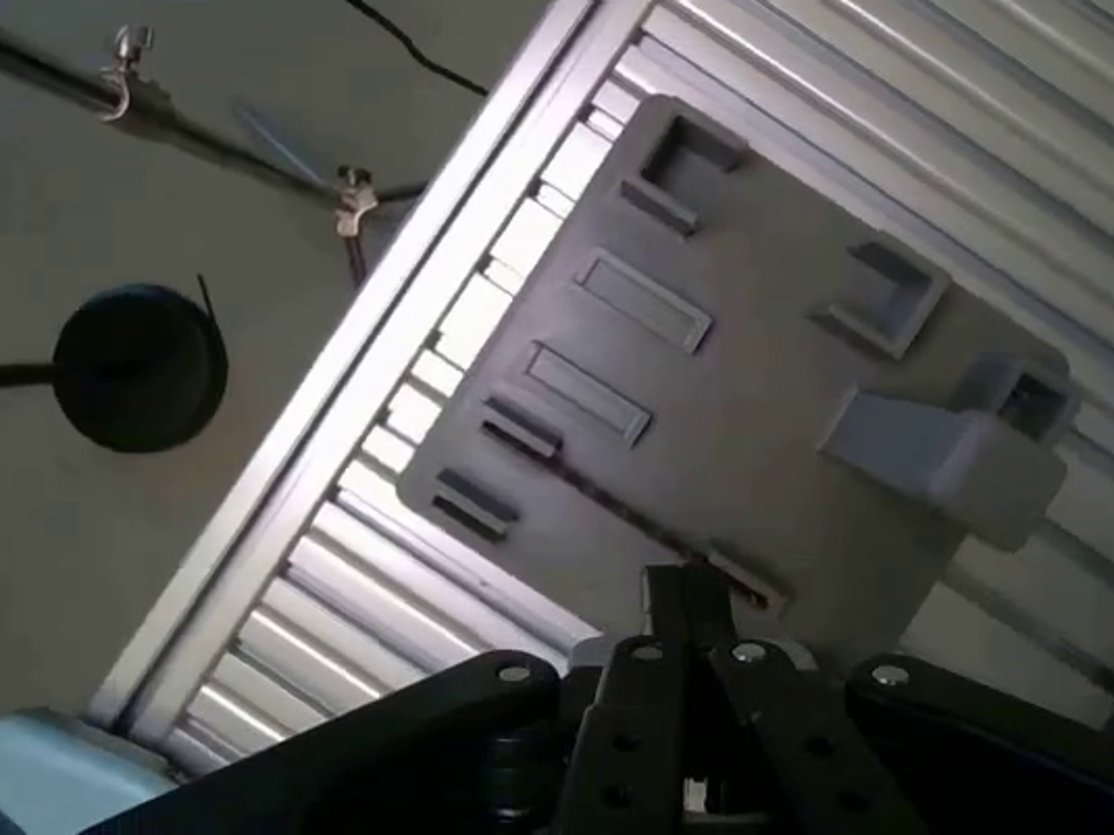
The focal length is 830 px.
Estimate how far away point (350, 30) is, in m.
1.144
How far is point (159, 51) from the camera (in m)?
1.148
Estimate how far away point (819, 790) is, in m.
0.083
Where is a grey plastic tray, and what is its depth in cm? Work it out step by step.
Position in the image: (646, 409)
Edges: (524, 290), (948, 563)
Apparent size = √((948 - 524)² + (563 - 290)²) = 504 px
Actual size ≈ 21.5 cm
Depth = focal length × actual size / apparent size = 830 × 21.5 / 504 = 35.4 cm
